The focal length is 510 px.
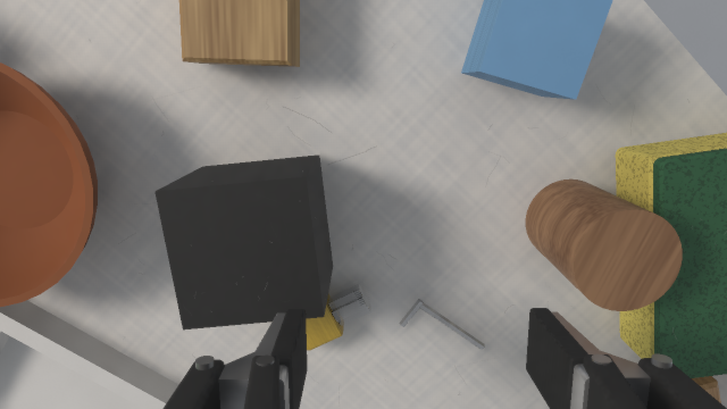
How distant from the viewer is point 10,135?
0.21 metres

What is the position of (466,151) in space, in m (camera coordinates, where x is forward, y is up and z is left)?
(0.212, 0.022, -0.043)

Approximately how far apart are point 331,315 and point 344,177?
0.06m

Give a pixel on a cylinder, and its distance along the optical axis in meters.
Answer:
(604, 244), 0.166 meters

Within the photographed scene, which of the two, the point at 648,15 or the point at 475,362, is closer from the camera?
the point at 648,15

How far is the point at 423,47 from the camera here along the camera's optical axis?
202 millimetres

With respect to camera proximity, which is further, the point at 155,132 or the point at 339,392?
the point at 339,392

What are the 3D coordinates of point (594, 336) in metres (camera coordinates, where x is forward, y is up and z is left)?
(0.232, -0.061, -0.106)

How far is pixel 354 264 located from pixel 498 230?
0.06 m

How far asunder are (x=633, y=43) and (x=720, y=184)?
6.4 cm

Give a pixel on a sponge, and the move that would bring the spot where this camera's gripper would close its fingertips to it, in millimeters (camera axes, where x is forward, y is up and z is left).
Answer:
(701, 225), offset (19, 36, -105)

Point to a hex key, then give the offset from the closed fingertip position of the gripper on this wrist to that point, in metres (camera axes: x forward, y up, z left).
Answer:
(442,320), offset (0.064, -0.009, -0.018)

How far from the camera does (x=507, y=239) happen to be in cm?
22.1

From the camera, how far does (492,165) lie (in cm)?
21.3

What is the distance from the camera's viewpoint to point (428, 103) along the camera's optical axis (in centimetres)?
20.7

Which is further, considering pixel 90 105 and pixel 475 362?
pixel 475 362

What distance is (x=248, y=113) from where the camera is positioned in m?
0.21

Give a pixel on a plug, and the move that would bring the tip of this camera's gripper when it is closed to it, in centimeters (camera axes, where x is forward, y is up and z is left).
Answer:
(336, 316), offset (5.3, -0.4, 2.9)

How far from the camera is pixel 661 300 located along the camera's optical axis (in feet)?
0.62

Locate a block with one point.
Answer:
(248, 241)

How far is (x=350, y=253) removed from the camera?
0.22 meters

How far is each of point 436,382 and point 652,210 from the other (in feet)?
0.39
